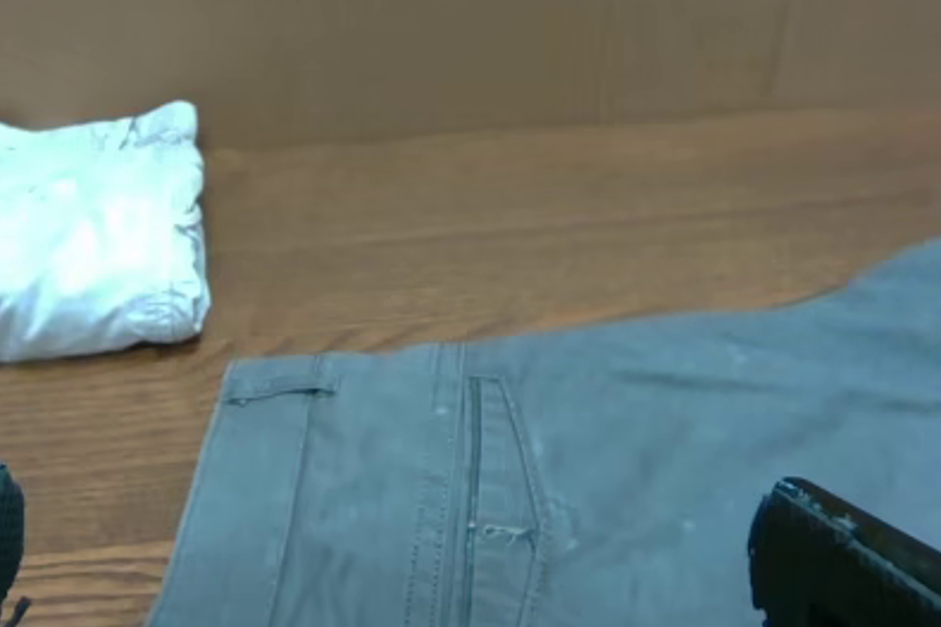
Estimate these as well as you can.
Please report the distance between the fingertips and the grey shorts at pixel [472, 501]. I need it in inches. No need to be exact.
Around 9 in
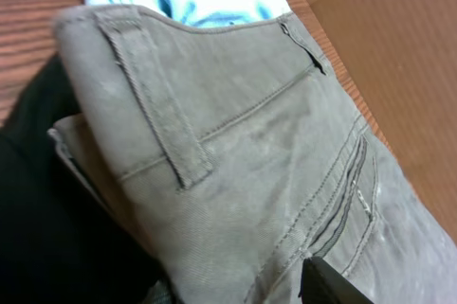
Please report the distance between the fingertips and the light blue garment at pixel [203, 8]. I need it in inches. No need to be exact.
Around 5 in
